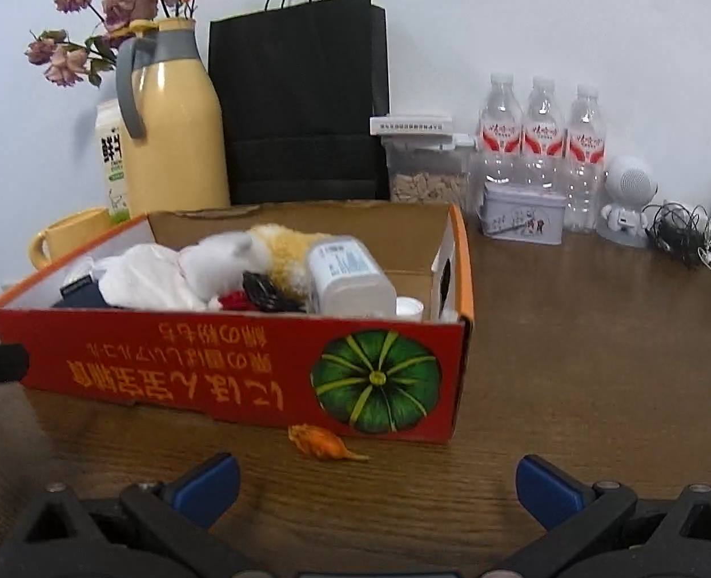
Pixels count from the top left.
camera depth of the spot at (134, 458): 19.2 centimetres.
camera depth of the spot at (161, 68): 43.1 centimetres.
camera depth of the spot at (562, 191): 54.8 centimetres.
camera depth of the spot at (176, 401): 21.9 centimetres.
